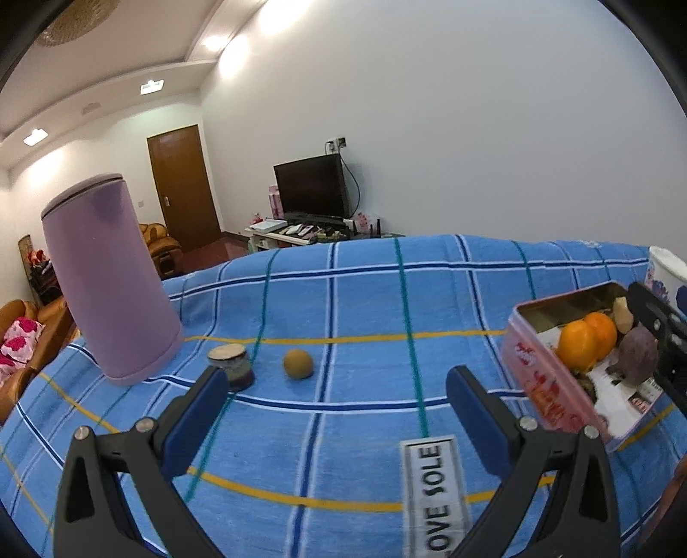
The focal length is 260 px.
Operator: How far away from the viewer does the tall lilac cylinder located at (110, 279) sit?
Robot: 0.196 m
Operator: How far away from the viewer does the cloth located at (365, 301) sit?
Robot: 0.277 m
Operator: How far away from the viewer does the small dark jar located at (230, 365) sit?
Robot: 0.203 m
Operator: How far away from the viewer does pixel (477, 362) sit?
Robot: 0.202 m
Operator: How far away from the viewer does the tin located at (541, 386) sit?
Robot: 0.141 m
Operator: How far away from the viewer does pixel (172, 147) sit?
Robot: 3.136 m
